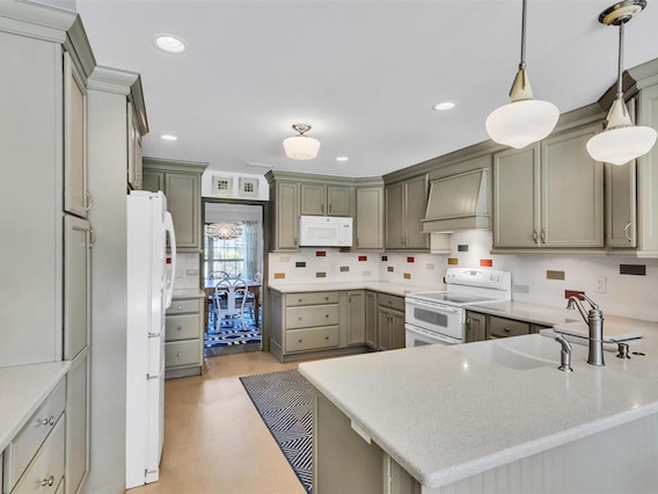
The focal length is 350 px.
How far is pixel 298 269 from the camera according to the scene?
4832mm

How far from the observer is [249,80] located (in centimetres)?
204

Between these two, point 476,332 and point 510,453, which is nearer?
point 510,453

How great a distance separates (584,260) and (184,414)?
3.42m

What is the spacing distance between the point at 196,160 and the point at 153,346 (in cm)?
242

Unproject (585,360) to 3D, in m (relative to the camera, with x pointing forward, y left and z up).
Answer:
(1.48, -1.07, -0.47)

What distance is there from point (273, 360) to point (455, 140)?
126 inches

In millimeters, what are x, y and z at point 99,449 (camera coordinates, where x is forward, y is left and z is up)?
(1923, 1246, -1096)

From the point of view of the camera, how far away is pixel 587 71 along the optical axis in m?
1.93

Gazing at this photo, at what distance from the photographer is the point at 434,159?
3798mm

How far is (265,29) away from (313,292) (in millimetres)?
3090

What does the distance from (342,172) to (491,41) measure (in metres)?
2.90

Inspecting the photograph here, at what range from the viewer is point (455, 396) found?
110 centimetres

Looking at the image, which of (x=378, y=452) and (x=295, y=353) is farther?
(x=295, y=353)

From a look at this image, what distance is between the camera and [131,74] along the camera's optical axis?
193cm

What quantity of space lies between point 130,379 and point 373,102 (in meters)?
2.24

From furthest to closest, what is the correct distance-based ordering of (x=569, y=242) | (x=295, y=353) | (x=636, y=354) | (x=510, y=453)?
(x=295, y=353), (x=569, y=242), (x=636, y=354), (x=510, y=453)

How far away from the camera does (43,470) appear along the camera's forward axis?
1.25 m

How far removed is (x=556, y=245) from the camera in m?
2.61

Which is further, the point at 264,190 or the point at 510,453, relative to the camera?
the point at 264,190

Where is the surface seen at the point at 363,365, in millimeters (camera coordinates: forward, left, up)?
(1391, -135, -466)

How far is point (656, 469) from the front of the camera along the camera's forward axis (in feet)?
3.93

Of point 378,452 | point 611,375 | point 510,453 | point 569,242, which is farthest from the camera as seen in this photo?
point 569,242
